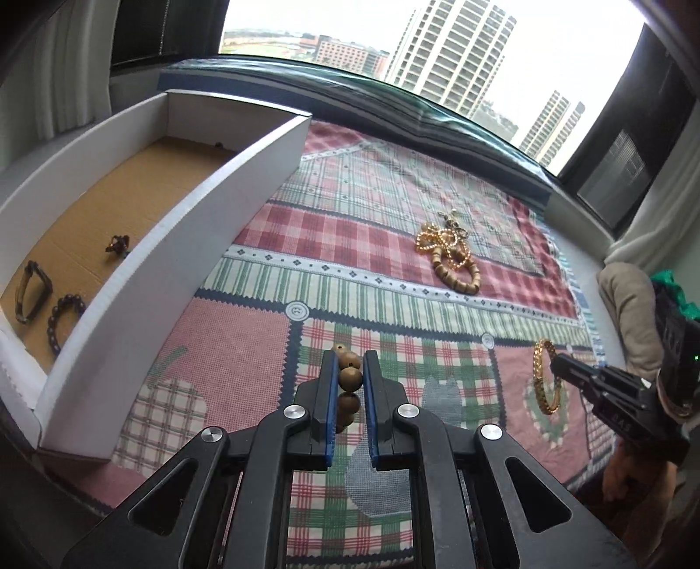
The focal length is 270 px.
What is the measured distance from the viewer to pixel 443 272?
0.346 m

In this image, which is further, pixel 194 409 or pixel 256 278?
pixel 256 278

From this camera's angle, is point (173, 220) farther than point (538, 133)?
No

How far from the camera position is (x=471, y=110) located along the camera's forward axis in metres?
0.627

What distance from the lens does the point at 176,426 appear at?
163 millimetres

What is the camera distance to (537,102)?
552mm

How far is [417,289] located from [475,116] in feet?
2.269

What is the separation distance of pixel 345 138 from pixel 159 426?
1.883 ft

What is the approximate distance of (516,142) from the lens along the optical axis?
680 millimetres

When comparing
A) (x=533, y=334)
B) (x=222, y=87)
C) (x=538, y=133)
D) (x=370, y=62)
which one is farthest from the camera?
(x=538, y=133)

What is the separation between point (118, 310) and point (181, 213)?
0.084m

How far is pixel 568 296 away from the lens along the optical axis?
46.5 centimetres

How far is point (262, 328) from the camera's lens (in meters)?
0.238

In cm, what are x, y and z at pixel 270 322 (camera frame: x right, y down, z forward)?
(-7.2, 3.0, 24.3)

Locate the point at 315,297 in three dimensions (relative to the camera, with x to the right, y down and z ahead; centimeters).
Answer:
(-3.3, 0.8, 27.5)

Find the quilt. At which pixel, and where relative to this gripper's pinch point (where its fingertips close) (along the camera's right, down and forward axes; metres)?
(271, 350), offset (-0.067, 0.019, 0.097)

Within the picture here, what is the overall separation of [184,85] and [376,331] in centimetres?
71.5

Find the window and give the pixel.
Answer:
(437, 57)

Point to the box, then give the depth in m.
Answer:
(183, 228), 0.172 m

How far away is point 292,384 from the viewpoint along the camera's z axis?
0.217 m

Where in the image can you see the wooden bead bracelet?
(348,377)
